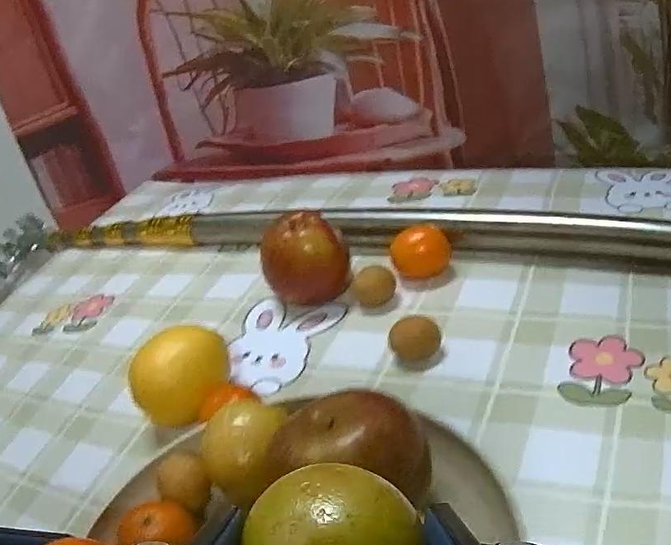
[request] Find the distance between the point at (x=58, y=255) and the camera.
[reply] 65.9 centimeters.
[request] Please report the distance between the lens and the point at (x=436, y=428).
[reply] 26.2 centimeters.
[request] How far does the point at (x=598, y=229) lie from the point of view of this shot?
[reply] 37.5 centimeters.
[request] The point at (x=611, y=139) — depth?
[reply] 69.2 centimeters.
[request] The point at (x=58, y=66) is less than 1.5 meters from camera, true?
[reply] Yep.
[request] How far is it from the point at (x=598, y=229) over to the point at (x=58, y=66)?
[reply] 83.7 centimeters.
